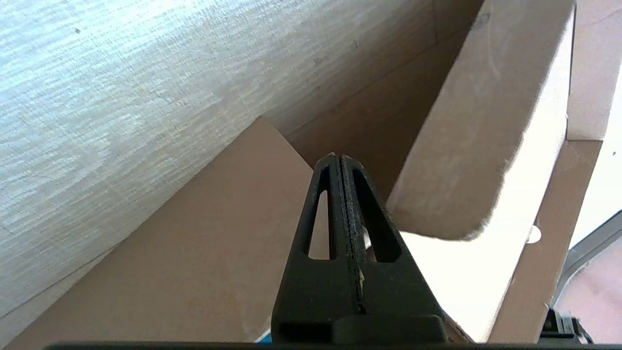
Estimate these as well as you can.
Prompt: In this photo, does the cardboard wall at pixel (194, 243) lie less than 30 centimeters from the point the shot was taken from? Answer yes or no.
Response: yes

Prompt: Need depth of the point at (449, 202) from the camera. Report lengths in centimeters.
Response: around 13.3 centimeters

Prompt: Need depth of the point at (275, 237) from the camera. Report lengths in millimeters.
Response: around 179 millimeters

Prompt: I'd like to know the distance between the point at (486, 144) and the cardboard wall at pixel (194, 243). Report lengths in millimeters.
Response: around 180 millimeters

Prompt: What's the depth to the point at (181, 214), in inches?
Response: around 8.9 inches

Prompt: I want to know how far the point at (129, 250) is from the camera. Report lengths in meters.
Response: around 0.233 meters

